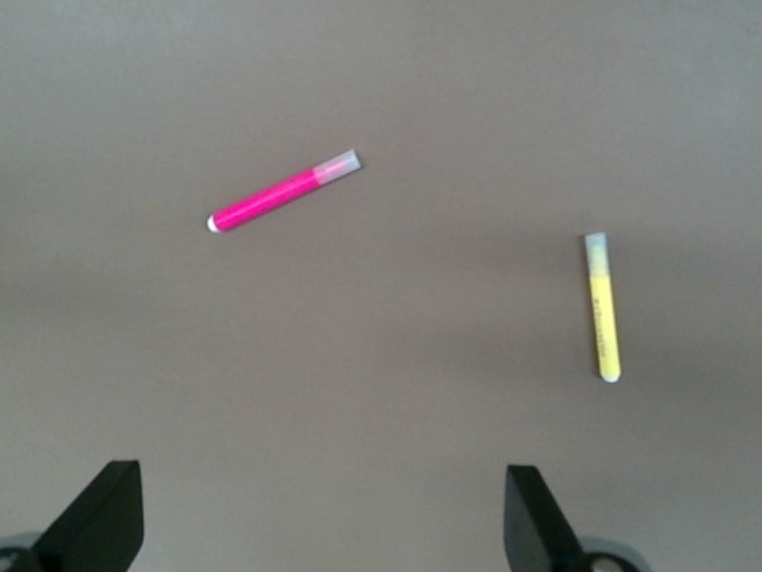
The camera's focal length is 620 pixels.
Which side of the yellow pen located at (601, 300) is its far side from the gripper, right or left, as the camera sees it?
=> Right.
Pushing a blind up over this picture from the bottom, which disappears first: the magenta pen located at (337, 168) or the yellow pen located at (601, 300)?
=> The yellow pen.
Sweeping across the picture rightward, which of the yellow pen located at (601, 300) or the magenta pen located at (337, 168) gets touched first?
=> The magenta pen.
Reading the picture upward from its lower edge, which comes last, the yellow pen located at (601, 300) or the magenta pen located at (337, 168)?
=> The magenta pen.
